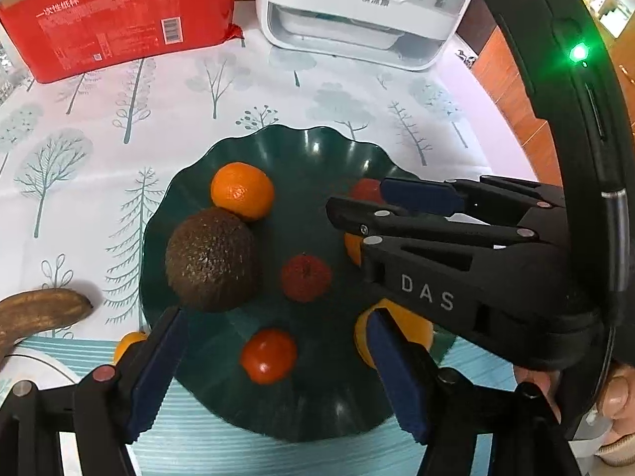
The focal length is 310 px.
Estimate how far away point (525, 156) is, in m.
0.324
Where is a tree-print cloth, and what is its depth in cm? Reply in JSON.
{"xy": [76, 146], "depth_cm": 25.5}
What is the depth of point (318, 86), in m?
0.314
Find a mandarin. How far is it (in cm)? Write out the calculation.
Location: (243, 191)
Edge pixels: (214, 176), (272, 204)
Size in the image = √((272 - 214)² + (204 - 176)²) = 64 px
Physical size ≈ 4.4 cm
Depth = focal length × physical size / size in the image = 310 × 4.4 / 64 = 21.3 cm
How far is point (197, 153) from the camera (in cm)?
26.2
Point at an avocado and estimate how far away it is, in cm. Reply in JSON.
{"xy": [213, 261], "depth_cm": 16.5}
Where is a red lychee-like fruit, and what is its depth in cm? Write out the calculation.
Location: (306, 277)
Edge pixels: (280, 274), (330, 283)
Size in the image = √((330 - 280)² + (283 - 274)²) = 51 px
Physical size ≈ 3.3 cm
Depth = focal length × physical size / size in the image = 310 × 3.3 / 51 = 20.1 cm
